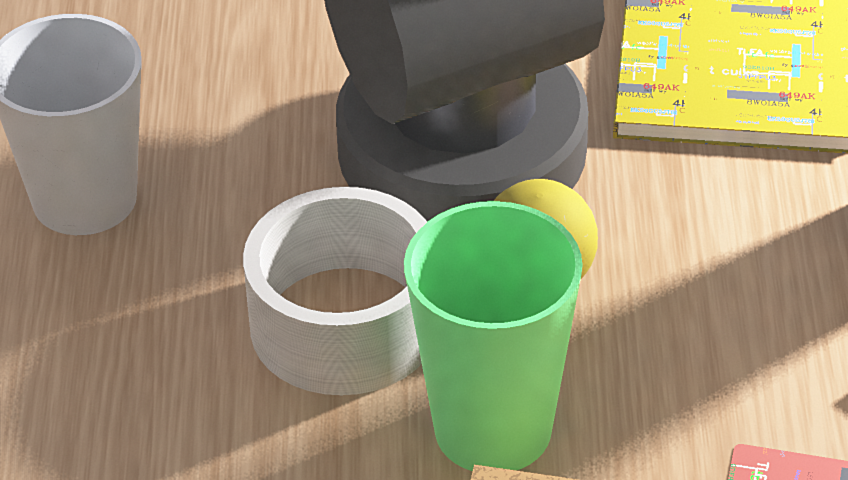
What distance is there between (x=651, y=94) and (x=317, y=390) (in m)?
0.26

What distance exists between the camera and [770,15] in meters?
1.34

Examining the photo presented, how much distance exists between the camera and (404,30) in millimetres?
1155

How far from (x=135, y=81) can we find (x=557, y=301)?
26.0 centimetres

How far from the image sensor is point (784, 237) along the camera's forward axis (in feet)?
4.07

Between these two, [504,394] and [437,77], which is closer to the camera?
[504,394]

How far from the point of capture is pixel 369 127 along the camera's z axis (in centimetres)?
125.2

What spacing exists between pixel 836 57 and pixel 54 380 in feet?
1.46

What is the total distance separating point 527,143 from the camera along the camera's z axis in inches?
48.88

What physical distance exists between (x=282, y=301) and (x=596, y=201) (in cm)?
19.5

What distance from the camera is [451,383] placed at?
1.09 metres

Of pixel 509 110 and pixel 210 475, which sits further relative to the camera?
pixel 509 110

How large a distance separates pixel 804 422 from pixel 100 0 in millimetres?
474

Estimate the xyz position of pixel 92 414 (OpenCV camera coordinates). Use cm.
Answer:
(-15.5, 8.2, 116.7)

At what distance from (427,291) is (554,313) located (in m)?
0.07

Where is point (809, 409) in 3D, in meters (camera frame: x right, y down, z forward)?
(0.179, 0.079, 1.160)

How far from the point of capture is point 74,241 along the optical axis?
1.25m

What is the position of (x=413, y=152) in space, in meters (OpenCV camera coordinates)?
(-0.005, -0.043, 1.239)

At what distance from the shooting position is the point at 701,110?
4.236 ft

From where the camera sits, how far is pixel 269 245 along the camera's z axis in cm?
118.8

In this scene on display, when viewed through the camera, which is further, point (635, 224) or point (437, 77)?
point (635, 224)

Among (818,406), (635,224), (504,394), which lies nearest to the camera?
(504,394)

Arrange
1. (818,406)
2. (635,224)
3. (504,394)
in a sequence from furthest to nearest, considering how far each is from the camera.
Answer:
(635,224) → (818,406) → (504,394)
